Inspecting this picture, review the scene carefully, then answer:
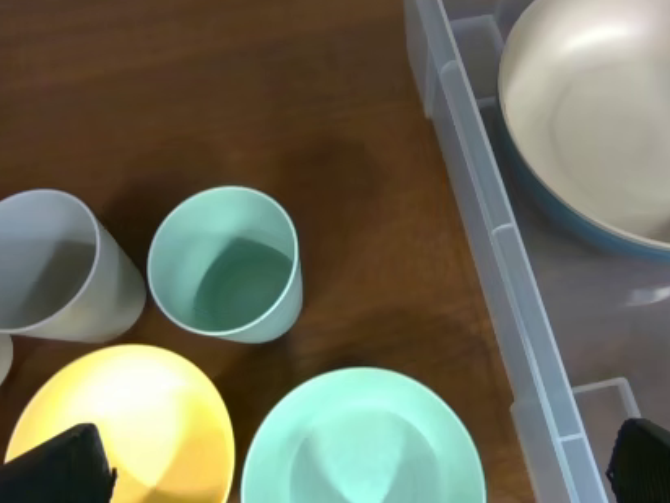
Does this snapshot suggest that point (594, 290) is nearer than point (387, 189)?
Yes

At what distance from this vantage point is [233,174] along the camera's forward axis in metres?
0.380

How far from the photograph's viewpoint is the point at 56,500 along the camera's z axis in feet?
0.266

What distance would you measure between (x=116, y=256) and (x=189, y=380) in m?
0.080

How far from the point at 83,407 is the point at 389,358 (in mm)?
179

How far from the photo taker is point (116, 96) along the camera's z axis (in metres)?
0.413

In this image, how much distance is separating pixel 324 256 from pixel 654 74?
0.841 feet

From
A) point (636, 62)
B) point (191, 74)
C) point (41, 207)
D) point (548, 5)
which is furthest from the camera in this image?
point (191, 74)

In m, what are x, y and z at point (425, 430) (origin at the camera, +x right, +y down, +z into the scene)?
(0.052, 0.103, 0.298)

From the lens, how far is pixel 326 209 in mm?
363

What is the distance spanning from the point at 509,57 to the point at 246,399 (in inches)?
10.15

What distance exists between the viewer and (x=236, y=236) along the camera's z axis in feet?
1.055

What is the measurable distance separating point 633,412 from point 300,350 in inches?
7.97

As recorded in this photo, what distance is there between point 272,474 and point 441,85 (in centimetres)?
21.8

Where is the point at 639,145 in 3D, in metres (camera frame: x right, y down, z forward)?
(0.203, -0.071, 0.340)

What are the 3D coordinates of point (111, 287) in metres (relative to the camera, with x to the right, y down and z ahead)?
(-0.121, 0.020, 0.294)

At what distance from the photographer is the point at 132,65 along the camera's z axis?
0.422 meters

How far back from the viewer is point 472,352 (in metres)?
0.320

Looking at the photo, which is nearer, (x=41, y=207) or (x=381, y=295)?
(x=41, y=207)

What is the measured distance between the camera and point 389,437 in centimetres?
30.4

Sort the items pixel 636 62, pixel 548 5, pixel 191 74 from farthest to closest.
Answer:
pixel 191 74, pixel 636 62, pixel 548 5

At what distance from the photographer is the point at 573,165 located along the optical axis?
34.4cm

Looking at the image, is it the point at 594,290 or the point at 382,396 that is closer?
the point at 382,396
